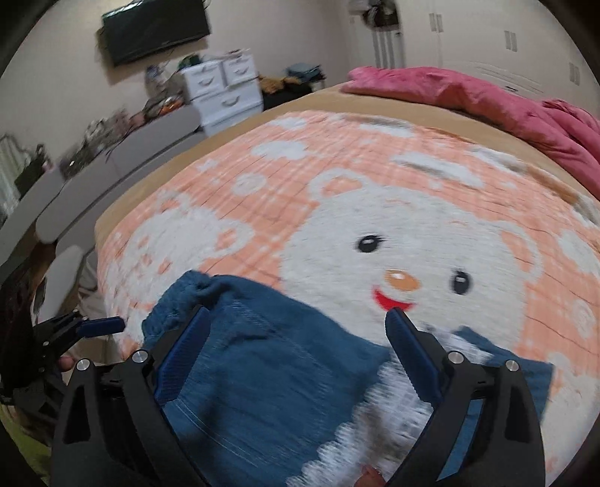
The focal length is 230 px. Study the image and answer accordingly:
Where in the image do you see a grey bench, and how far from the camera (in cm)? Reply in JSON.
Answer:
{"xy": [112, 168], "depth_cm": 86.9}

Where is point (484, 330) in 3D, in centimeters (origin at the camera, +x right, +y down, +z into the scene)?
(17.6, 7.9, 15.3)

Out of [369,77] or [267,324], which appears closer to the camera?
[267,324]

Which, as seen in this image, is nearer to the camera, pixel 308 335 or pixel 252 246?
pixel 308 335

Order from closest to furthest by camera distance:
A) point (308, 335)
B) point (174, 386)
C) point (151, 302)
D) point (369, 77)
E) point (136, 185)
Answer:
1. point (174, 386)
2. point (308, 335)
3. point (151, 302)
4. point (136, 185)
5. point (369, 77)

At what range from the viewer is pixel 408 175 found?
333 millimetres

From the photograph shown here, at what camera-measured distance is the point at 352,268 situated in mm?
236

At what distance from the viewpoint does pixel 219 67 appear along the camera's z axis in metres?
1.077

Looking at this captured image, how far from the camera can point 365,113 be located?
2.000ft

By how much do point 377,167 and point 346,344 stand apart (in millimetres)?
302

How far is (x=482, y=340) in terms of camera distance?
0.436 feet

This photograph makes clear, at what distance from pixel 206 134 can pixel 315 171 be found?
119.7cm

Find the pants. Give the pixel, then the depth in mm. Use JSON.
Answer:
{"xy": [262, 374], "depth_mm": 159}

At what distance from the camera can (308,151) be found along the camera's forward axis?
1.432ft

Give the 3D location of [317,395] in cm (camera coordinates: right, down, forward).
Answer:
(1.4, 10.9, 14.5)

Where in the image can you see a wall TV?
(153, 29)

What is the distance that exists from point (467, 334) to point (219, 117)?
5.182ft

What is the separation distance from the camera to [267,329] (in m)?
0.171

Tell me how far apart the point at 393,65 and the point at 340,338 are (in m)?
3.360

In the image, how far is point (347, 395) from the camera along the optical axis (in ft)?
0.461
